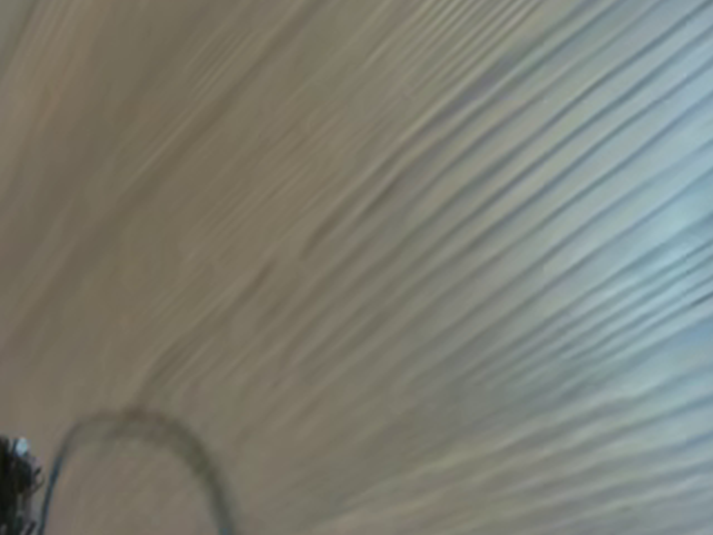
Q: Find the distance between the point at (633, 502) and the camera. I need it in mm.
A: 259 millimetres
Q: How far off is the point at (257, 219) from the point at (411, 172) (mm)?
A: 99 millimetres
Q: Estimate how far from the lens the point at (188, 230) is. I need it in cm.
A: 40.4 centimetres
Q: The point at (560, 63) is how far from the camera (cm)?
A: 25.3 centimetres
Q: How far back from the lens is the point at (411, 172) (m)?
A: 0.302 metres
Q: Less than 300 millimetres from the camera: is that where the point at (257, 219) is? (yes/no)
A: no
